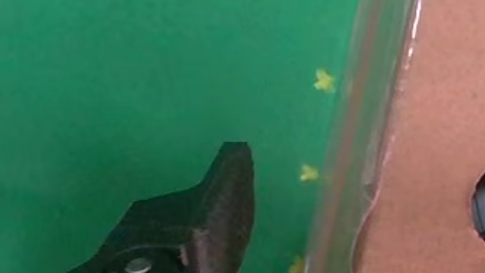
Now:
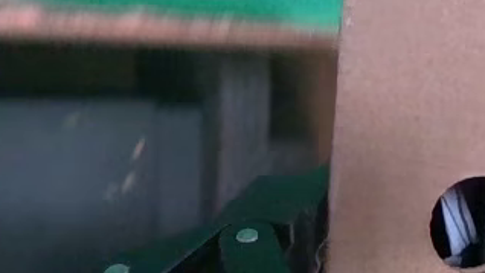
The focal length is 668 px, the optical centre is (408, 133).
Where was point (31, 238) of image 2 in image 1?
out of view
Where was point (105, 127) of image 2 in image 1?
out of view
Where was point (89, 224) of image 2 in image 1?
out of view
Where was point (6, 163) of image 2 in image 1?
out of view
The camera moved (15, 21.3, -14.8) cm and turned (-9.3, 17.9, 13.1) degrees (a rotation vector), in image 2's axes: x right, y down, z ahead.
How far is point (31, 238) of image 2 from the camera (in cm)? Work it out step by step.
In image 1: out of view, so can't triangulate
Depth by eye ≈ 57.3 cm
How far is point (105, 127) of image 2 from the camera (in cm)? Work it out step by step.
In image 1: out of view, so can't triangulate
Depth by eye ≈ 58.6 cm
